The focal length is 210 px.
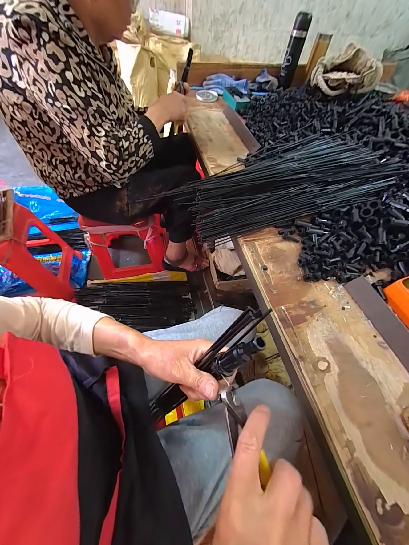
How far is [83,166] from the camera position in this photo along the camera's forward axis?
25.15 inches

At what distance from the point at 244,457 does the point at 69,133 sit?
2.228 feet

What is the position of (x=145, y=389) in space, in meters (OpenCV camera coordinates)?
(-0.114, 0.225, 0.398)

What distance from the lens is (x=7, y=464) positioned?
15.9cm

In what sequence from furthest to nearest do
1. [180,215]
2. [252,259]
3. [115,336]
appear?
1. [180,215]
2. [252,259]
3. [115,336]

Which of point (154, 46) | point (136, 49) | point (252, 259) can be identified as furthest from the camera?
point (154, 46)

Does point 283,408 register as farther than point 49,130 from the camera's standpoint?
No

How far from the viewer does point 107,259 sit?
1007 mm

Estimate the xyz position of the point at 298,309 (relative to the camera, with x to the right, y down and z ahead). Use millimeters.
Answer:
(181, 72, 397)

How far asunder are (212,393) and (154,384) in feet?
0.889

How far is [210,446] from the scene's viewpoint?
35.9 cm

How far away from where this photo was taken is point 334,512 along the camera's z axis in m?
0.691

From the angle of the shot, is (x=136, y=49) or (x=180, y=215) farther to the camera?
(x=136, y=49)

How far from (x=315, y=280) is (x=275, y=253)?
0.101m

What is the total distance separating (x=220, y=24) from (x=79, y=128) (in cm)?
228.4

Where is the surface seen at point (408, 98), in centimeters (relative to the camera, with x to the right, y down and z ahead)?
(86.9, -74.4, 88.2)

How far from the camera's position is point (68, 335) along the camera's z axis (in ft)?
1.075

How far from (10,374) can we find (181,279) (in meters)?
1.036

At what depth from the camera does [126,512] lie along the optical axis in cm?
30.7

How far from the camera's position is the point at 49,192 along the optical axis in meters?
1.443

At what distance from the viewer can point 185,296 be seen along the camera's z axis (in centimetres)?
115.2

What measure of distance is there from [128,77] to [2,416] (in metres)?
1.977

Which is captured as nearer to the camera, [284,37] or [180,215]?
[180,215]
